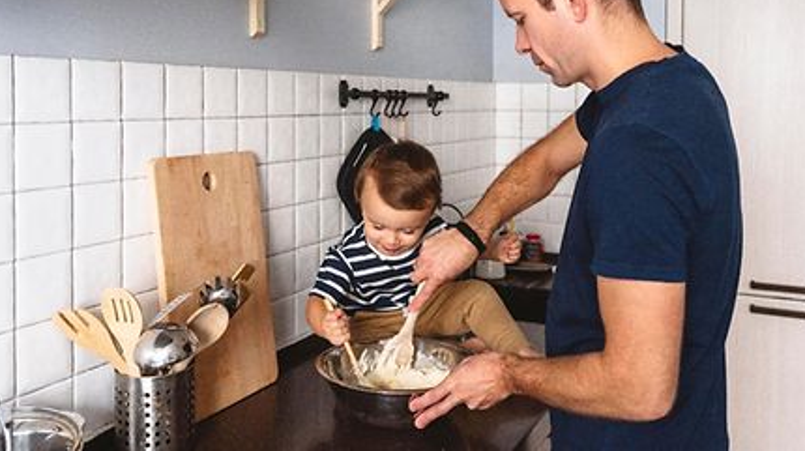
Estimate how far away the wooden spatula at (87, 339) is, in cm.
121.6
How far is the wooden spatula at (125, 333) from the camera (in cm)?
123.5
